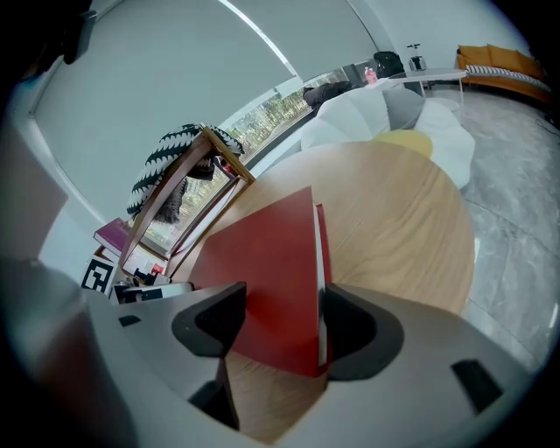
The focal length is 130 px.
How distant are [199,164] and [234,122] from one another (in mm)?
513

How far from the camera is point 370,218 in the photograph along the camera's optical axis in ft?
0.40

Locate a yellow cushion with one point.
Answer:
(407, 140)

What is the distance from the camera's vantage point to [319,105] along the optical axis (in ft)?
2.61

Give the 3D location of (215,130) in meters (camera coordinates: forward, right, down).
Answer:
(0.370, -0.234, -0.304)

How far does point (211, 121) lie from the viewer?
25.12 inches

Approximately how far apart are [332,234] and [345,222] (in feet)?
0.07

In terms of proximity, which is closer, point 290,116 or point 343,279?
point 343,279

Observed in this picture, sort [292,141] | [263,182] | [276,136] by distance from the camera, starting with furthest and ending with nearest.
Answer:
[276,136] → [292,141] → [263,182]

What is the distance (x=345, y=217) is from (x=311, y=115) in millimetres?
1223

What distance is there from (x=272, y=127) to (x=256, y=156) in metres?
0.32

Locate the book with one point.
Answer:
(263,262)

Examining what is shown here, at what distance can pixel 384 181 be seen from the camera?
0.14m

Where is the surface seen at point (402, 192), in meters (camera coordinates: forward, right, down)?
(0.113, 0.126, -0.030)

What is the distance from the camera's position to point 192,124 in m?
0.33

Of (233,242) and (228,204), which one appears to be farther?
(228,204)

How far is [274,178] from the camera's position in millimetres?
349

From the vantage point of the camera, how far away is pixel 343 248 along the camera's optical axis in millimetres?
122

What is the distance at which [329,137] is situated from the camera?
0.60m
